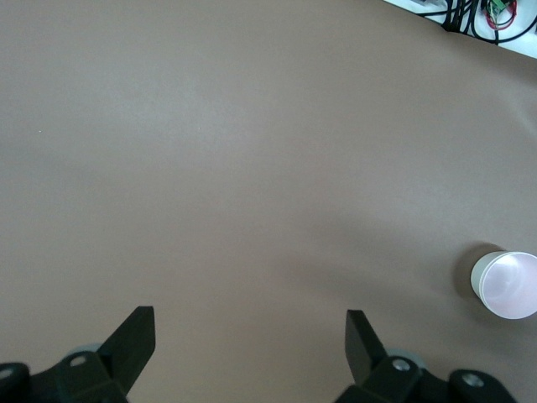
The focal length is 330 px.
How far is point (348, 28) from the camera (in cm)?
56.0
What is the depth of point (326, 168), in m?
0.581
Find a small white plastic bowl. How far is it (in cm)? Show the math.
Location: (504, 276)
Opposite edges: (503, 251), (503, 317)
Size in pixels = 317 - 251 = 66 px
Physical size ≈ 11.5 cm
Distance = focal length * physical size / size in pixels = 330 * 11.5 / 66 = 57.5 cm
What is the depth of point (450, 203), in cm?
58.7
